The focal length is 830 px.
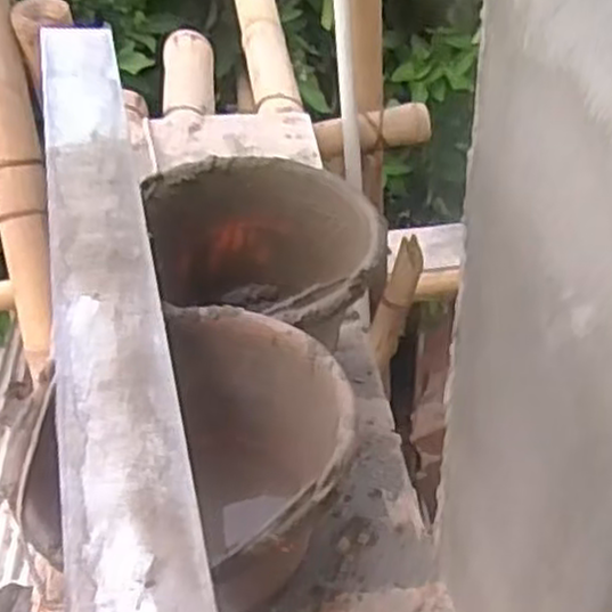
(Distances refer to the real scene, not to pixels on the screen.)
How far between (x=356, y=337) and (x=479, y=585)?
112.5cm

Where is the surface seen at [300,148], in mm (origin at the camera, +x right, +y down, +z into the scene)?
(-5, -213, 1201)

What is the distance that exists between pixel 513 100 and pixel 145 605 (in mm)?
963

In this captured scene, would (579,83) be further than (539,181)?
No

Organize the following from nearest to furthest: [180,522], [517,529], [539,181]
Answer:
[180,522]
[539,181]
[517,529]

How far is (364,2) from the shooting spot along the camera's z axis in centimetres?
129.1

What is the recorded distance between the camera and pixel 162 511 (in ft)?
1.56

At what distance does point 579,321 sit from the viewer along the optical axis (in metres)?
1.02

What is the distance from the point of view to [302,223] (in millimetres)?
859

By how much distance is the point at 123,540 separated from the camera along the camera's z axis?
1.509 feet

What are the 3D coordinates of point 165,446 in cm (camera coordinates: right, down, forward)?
(-8.7, 8.8, 51.6)

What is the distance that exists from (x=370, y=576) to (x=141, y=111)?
2.805 ft

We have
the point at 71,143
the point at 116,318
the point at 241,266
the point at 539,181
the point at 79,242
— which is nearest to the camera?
the point at 116,318

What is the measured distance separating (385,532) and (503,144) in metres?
0.75

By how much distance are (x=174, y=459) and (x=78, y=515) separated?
67mm

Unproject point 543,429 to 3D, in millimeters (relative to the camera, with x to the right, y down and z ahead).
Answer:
(361, 187, 1223)

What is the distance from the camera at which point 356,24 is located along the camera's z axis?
1.30m

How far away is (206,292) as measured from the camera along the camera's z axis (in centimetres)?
89.2

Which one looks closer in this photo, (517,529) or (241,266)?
(241,266)

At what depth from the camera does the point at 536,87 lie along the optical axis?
1096 mm

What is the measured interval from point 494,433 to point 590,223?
63.4 centimetres

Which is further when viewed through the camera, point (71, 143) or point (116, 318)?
point (71, 143)

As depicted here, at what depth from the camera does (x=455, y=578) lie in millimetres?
1987
